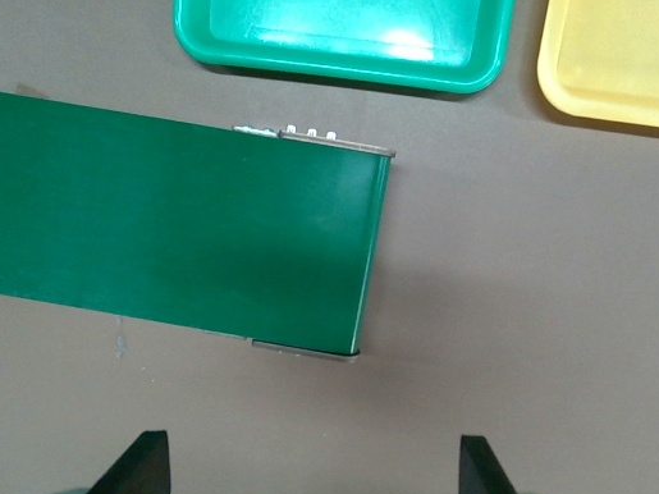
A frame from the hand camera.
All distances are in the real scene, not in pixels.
Query: What's the spatial distance between the spot at x=502, y=170 and the spot at x=42, y=18? Tell me briefly.
Result: Somewhere around 15.6 inches.
Query: Which is the more distant of the spot at x=502, y=170 and the spot at x=238, y=490? Tell me briefly.
Result: Probably the spot at x=238, y=490.
Query: Who is nearer to the camera, the spot at x=306, y=469 or the spot at x=311, y=325? Tell me briefly.
Result: The spot at x=311, y=325 is closer to the camera.
Query: Estimate how far from the lens the spot at x=335, y=115 is. Tell me briefly.
Result: 16.2 inches or so.
Query: Let me know the depth of the spot at x=303, y=385. Tell me briefly.
Result: I'd say 17.8 inches.
